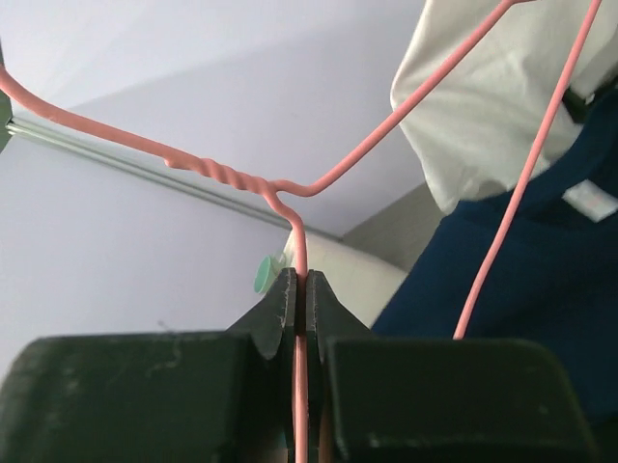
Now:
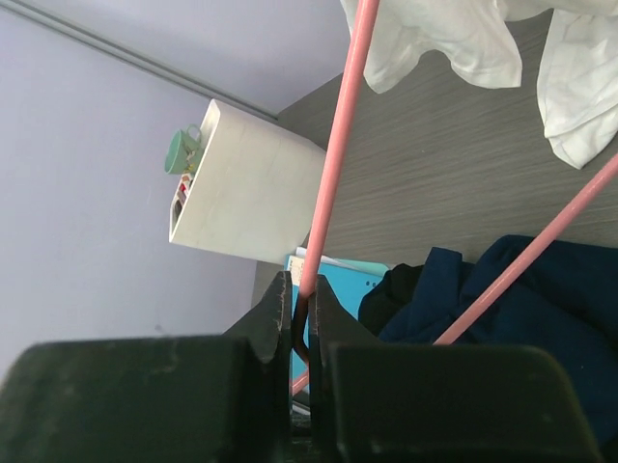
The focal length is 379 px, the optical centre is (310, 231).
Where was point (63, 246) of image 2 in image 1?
hidden
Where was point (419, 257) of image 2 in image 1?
hidden
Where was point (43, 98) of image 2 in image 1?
[159, 239]
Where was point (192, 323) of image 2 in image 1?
hidden
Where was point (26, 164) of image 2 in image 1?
[143, 292]
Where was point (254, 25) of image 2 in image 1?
[325, 169]
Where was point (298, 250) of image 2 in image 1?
hidden
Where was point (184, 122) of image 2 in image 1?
[265, 249]
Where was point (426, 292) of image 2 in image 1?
hidden
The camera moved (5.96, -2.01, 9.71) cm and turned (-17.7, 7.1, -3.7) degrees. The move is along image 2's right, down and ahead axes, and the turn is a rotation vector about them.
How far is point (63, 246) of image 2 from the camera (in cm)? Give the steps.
Match in image 1: hidden, so can't triangulate
Estimated depth: about 77.2 cm
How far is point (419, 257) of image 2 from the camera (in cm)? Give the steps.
Match in image 1: hidden, so can't triangulate
Estimated depth: about 59.7 cm
